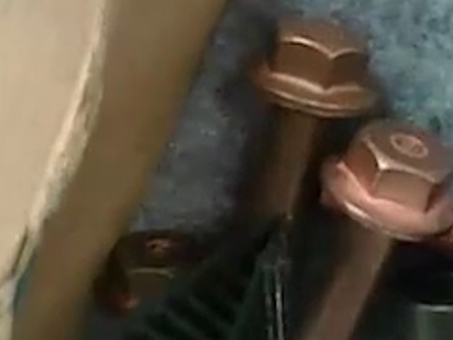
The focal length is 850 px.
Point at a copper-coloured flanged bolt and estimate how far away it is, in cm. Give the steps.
Pixel: (141, 263)
Endpoints: (97, 305), (181, 231)
Apparent span = sqrt((181 - 97)^2 + (305 - 231)^2) = 112 px
Actual span ≈ 1.8 cm
Depth = focal length * actual span / apparent span = 850 * 1.8 / 112 = 13.7 cm
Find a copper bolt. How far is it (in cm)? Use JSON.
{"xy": [391, 179], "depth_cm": 11.5}
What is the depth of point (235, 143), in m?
0.141
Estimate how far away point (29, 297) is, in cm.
10.3
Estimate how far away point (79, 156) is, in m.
0.099
